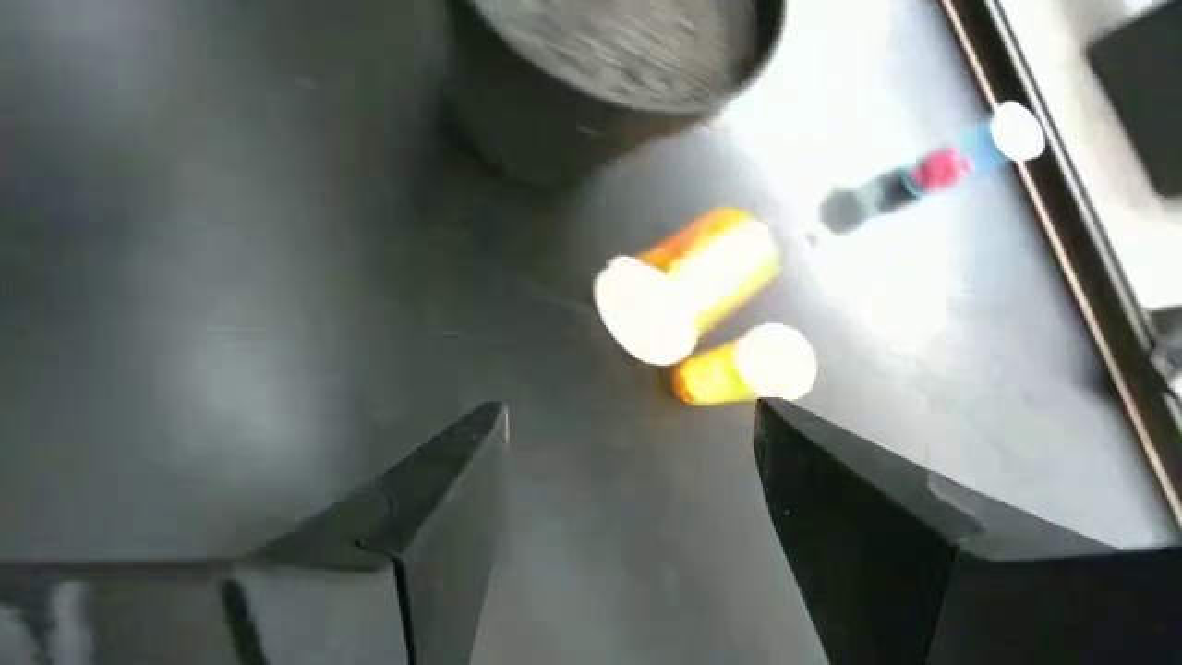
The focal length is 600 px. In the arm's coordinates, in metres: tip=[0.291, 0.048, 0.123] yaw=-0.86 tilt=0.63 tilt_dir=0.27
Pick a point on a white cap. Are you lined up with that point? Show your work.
White cap: pixel (641, 303)
Where the gripper would land, going straight down: (513, 444)
Gap right in the image ~ 0.055 m
Gap up in the image ~ 0.061 m
Image right, in the arm's axes = (cos(yaw), sin(yaw)) = (cos(-0.86), sin(-0.86)) = (0.652, -0.758)
Image up, in the arm's axes = (-sin(yaw), cos(yaw)) = (0.758, 0.652)
Move = gap right * image right + gap up * image up = 0.055 * (0.652, -0.758) + 0.061 * (0.758, 0.652) = (0.082, -0.002) m
New position = tip + move = (0.291, 0.048) + (0.082, -0.002) = (0.373, 0.046) m
Distance to move = sqrt(0.082**2 + (-0.002)**2) = 0.082 m
Lined up (within 0.02 m)? 0.082 >= 0.02, so no
